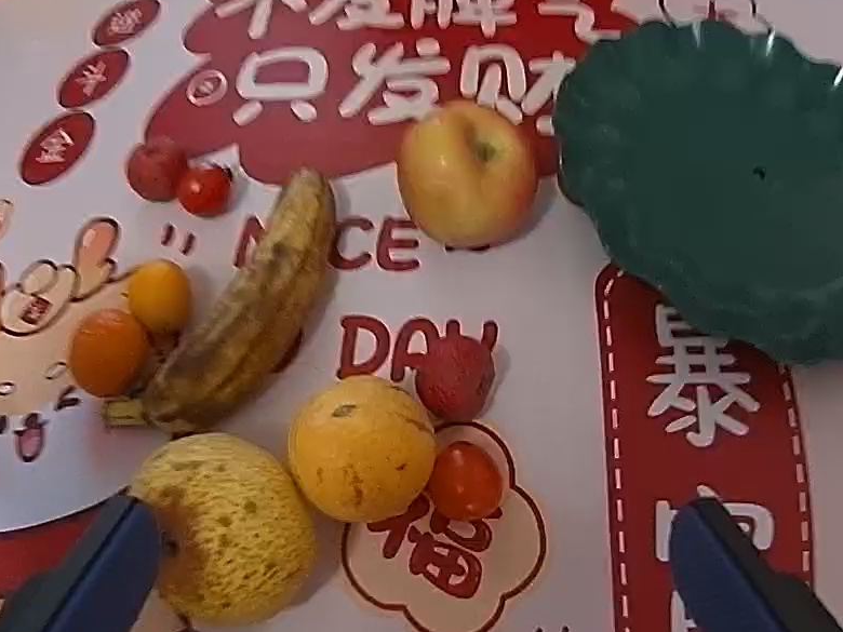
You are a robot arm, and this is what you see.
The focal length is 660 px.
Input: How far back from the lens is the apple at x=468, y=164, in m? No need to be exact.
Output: 0.27 m
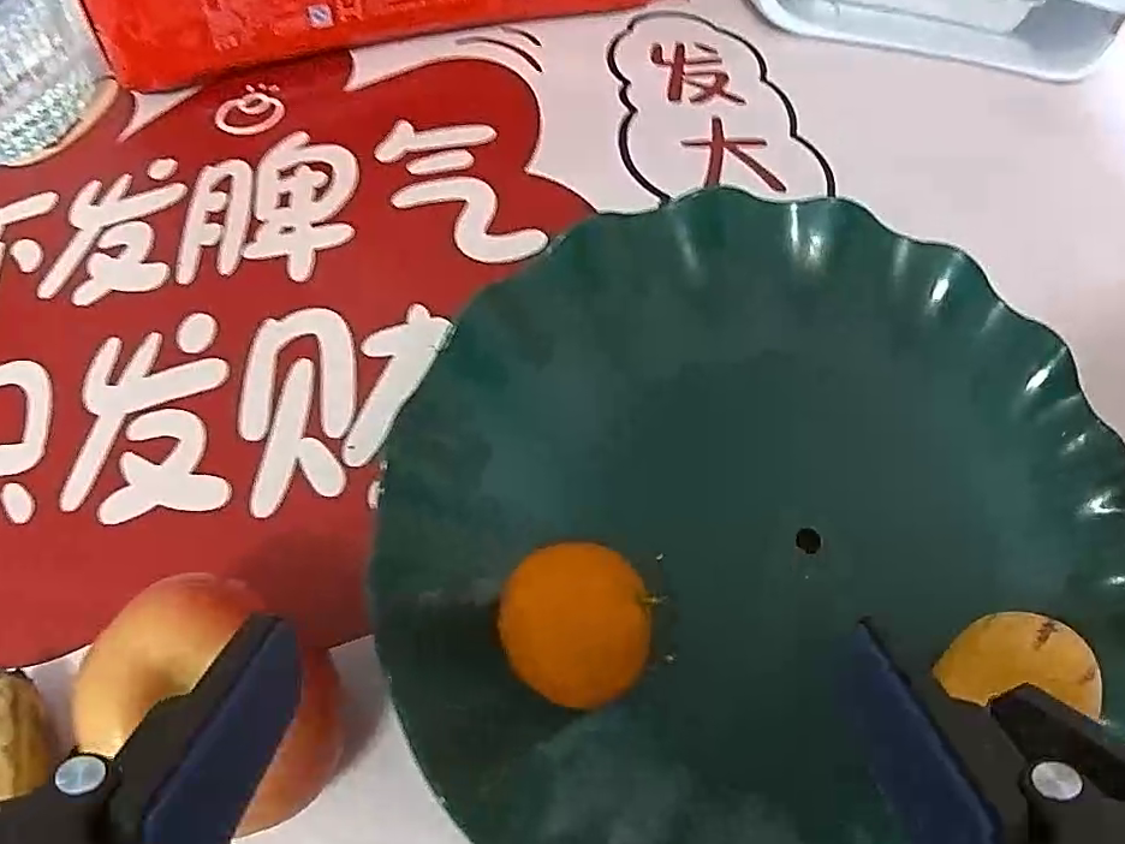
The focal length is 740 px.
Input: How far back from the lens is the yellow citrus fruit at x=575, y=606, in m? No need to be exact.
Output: 0.16 m
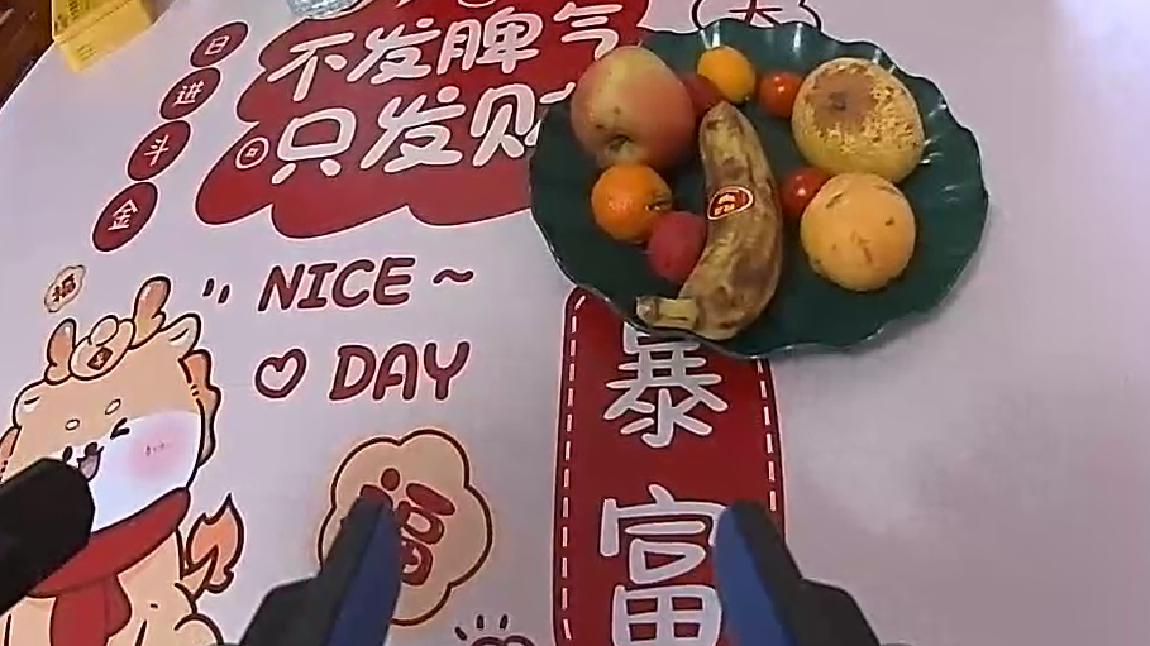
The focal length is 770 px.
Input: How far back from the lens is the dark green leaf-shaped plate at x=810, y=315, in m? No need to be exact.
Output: 0.33 m
